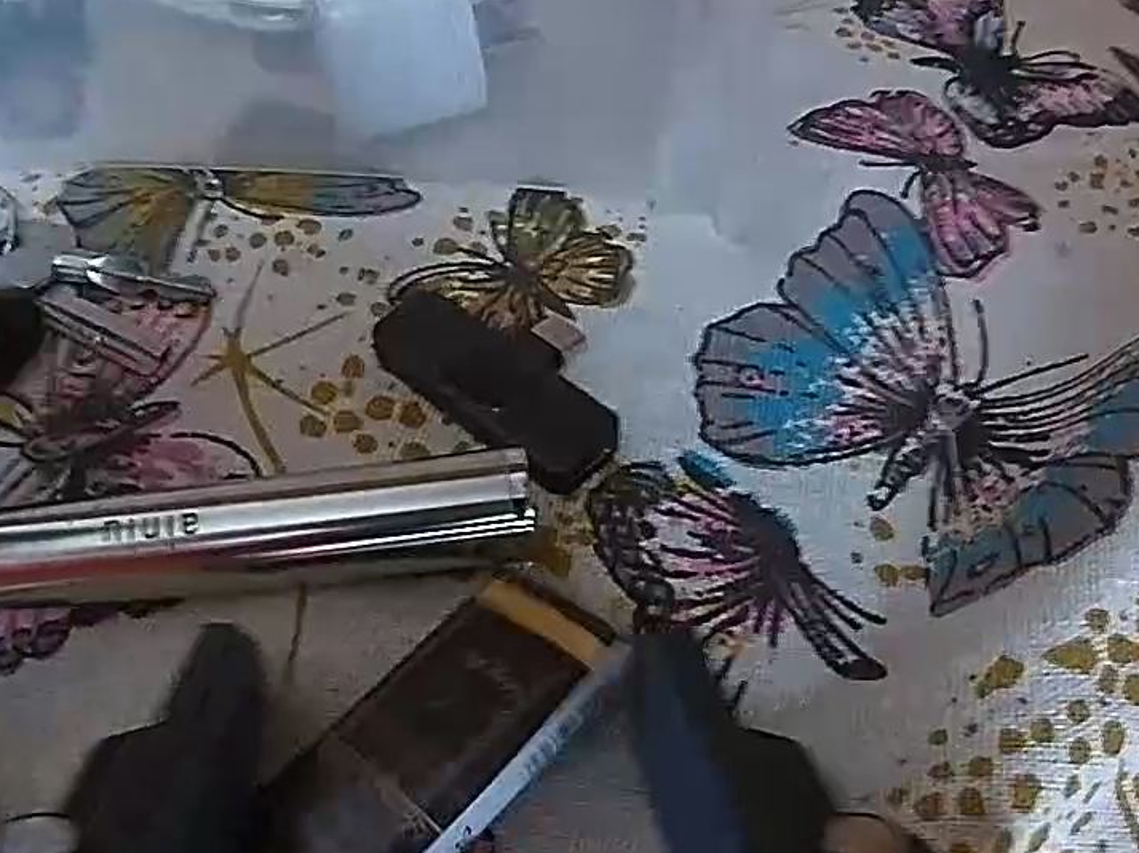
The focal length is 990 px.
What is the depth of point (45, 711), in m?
0.127
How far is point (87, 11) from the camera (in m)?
0.172
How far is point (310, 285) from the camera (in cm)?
17.6
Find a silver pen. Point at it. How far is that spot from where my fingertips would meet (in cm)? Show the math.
Where the fingertips would meet: at (453, 688), depth ~ 12.9 cm
Silver pen: at (417, 513), depth ~ 13.0 cm
Forward = object depth - fingertip depth = 13.0 - 12.9 = 0.1 cm
Right of the fingertips ~ -0.5 cm
Down from the fingertips ~ -2.4 cm
Distance = sqrt(forward**2 + right**2 + down**2) = sqrt(0.1**2 + (-0.5)**2 + (-2.4)**2) = 2.5 cm
